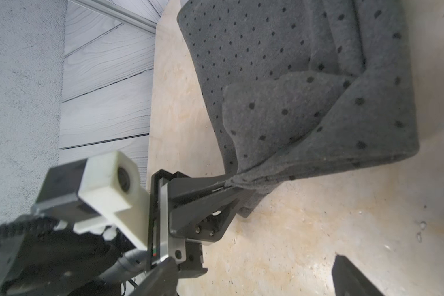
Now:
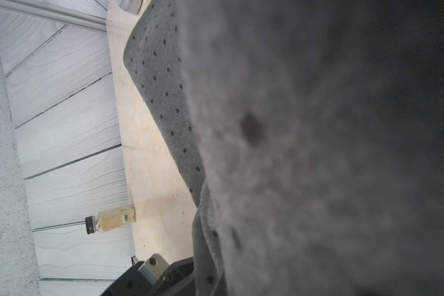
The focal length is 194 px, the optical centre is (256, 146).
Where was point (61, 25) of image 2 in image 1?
[119, 22]
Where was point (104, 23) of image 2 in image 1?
[154, 27]
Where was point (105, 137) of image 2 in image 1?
[135, 125]
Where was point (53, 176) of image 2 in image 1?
[84, 152]
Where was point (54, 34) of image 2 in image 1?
[111, 28]
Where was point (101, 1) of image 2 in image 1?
[157, 8]
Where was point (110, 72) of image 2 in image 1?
[151, 68]
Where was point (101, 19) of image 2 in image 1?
[153, 23]
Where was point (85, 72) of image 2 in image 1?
[129, 65]
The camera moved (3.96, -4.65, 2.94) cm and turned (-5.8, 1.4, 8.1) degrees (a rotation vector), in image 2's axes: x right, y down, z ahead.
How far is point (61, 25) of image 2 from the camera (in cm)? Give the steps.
In image 1: (119, 22)
Lens distortion: small, but non-square pixels can throw off triangulation
Depth by eye ≈ 54.8 cm
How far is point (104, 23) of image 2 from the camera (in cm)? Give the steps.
In image 1: (154, 27)
Lens distortion: small, but non-square pixels can throw off triangulation
Depth by eye ≈ 58.9 cm
